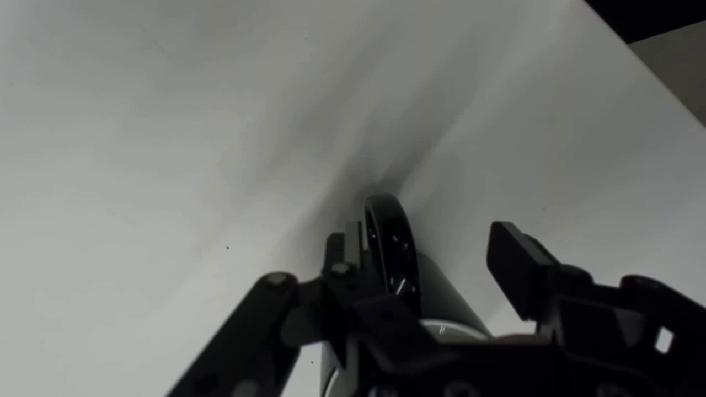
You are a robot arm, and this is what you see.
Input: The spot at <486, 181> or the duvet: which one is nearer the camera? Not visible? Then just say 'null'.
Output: null
Input: hey which is further back, the spot at <170, 268> or the spot at <245, 304>
Output: The spot at <170, 268>
Input: Point to a handle, then give the depth in cm. Not visible? Then just say 'null'.
Output: <392, 237>, 17 cm
Input: Let me know the depth of the spot at <342, 101>. A rough figure will do.
Output: Approx. 24 cm
